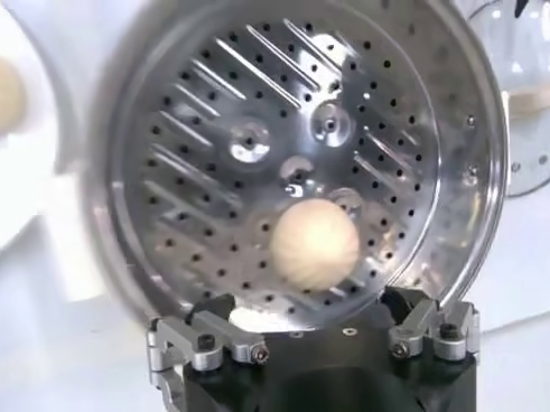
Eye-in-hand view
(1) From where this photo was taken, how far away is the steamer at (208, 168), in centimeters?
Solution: 29.5cm.
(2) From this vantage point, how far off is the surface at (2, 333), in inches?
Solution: 16.5in.
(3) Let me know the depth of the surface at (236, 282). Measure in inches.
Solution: 12.5in.
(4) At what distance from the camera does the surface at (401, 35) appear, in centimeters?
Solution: 30.3cm.
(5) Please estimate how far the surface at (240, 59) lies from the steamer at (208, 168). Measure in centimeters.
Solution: 8.7cm.
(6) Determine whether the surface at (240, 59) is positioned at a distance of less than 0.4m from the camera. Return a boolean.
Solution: True
